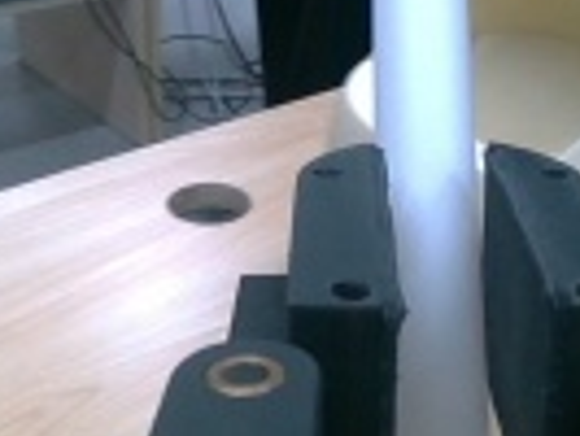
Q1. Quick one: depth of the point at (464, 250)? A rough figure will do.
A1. 10 centimeters

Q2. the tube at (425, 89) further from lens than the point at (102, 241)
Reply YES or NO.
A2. NO

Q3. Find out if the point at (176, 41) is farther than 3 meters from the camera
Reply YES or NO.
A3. NO

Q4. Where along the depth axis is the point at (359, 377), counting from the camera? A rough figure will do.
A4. 8 centimeters

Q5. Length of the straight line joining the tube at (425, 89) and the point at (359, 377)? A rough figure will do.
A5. 4 centimeters

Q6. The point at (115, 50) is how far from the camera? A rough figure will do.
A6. 181 centimeters

